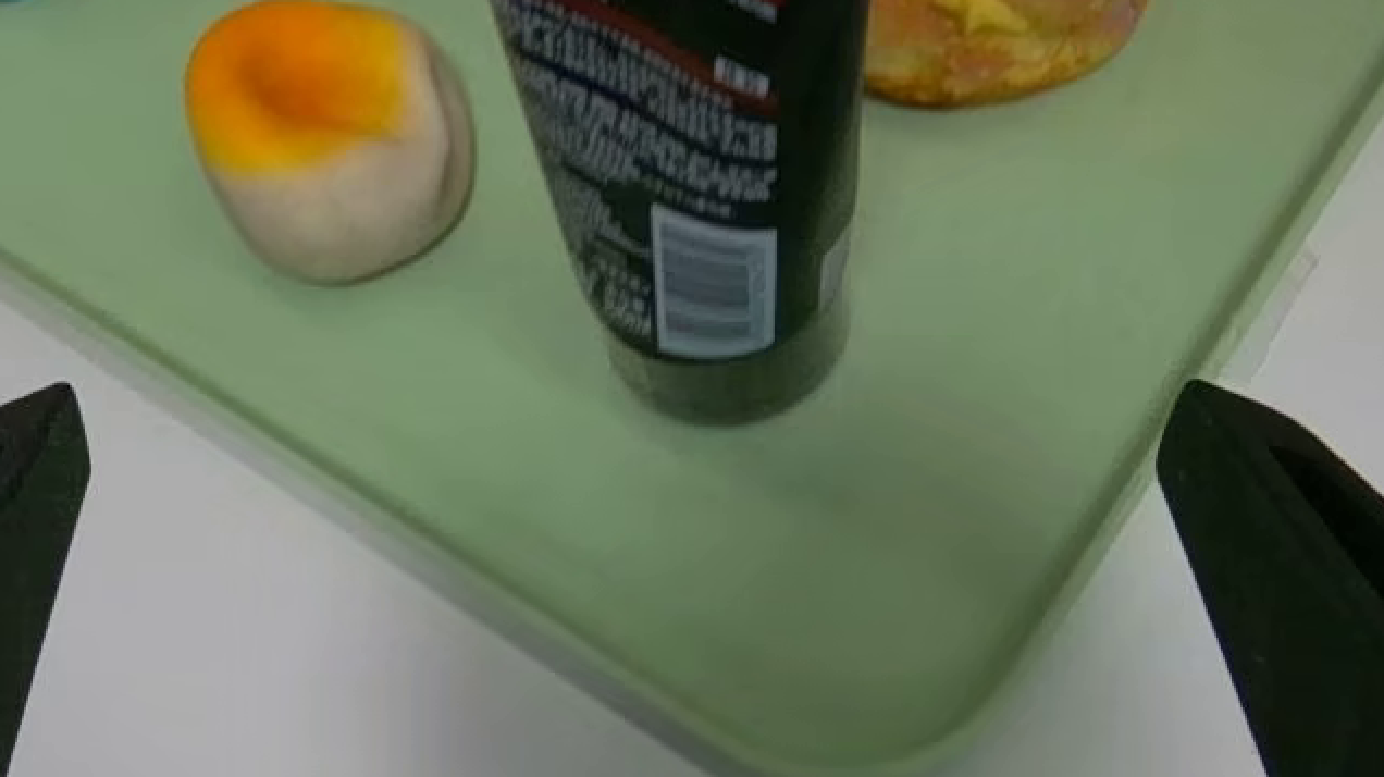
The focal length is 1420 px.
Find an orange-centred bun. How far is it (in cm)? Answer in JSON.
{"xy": [325, 103], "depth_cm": 29.3}
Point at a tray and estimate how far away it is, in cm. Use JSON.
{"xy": [799, 575], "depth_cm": 25.9}
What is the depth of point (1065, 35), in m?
0.27
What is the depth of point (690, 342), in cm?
24.3
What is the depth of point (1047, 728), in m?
0.24
